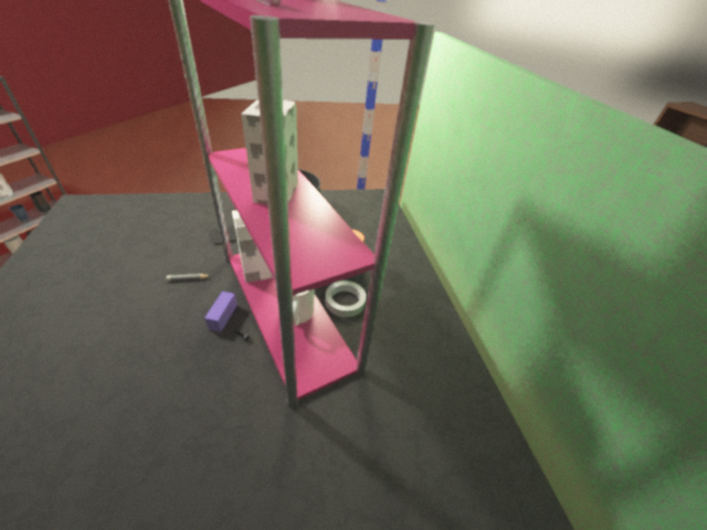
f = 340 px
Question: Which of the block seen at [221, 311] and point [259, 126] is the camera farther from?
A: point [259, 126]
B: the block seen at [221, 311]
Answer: B

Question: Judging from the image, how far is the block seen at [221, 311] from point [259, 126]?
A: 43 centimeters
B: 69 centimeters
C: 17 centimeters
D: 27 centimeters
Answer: A

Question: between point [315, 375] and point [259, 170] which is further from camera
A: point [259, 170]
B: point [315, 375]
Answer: B

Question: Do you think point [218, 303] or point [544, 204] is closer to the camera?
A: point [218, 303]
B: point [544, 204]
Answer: B

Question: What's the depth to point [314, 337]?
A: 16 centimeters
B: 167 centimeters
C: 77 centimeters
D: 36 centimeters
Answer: C

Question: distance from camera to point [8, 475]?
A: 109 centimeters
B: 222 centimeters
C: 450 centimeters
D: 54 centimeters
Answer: D

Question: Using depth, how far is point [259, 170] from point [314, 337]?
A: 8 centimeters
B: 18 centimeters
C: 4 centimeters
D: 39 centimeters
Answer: D

